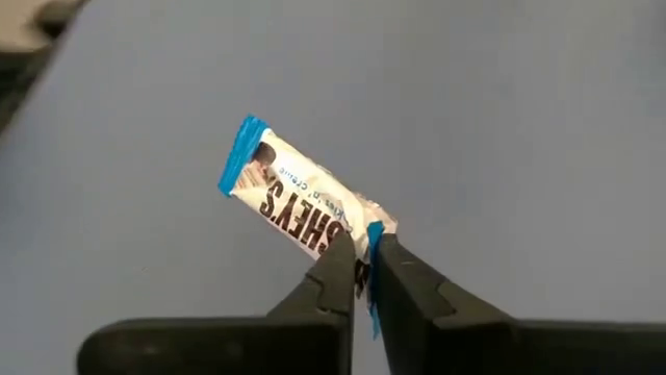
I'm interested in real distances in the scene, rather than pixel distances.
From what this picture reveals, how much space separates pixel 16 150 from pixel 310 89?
0.182m

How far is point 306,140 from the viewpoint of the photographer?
0.693 ft

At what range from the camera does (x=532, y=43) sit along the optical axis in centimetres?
26.0

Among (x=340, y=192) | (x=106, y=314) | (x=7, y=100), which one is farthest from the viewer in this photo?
(x=7, y=100)

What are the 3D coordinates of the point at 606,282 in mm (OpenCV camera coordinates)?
(147, 51, 181)

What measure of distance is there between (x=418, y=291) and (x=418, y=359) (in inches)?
0.50

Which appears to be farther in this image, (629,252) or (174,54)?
(174,54)

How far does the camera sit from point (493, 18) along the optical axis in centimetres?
27.1

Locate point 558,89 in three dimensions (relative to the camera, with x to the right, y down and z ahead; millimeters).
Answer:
(161, -72, 240)

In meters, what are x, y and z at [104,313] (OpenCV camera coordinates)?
(-0.112, 0.060, 0.162)

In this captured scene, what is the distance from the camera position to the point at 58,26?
0.248 m

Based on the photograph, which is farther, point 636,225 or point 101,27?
point 101,27

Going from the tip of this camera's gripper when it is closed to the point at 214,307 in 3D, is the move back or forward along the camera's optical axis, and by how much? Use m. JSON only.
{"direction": "forward", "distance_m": 0.057}

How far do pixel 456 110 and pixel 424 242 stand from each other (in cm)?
9.8

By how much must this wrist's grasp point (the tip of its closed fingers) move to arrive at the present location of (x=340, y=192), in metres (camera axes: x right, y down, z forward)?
(-0.009, -0.018, 0.003)

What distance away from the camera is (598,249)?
18.9 cm

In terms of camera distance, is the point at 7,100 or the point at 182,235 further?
the point at 7,100

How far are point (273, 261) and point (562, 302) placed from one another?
154 mm

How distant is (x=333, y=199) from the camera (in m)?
0.113

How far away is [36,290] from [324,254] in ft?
0.555

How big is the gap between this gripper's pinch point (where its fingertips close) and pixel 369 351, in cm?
7.9

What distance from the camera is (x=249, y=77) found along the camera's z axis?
231 millimetres

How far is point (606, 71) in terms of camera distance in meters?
0.250

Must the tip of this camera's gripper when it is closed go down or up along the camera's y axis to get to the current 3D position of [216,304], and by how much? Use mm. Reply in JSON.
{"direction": "down", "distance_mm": 39}

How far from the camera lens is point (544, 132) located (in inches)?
8.76

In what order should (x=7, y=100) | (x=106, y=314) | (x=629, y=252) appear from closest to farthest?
1. (x=106, y=314)
2. (x=629, y=252)
3. (x=7, y=100)

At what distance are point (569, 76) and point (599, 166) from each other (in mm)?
76
